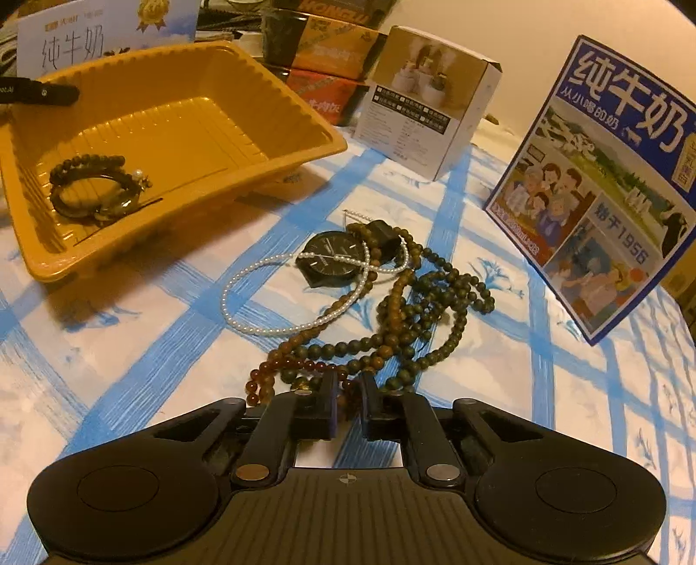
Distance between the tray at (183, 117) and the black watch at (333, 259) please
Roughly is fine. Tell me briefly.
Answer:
About 238 mm, straight-line.
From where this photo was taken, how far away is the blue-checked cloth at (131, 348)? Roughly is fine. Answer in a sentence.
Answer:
I'd estimate 148 mm.
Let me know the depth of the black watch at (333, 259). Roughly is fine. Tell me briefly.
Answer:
About 223 mm.
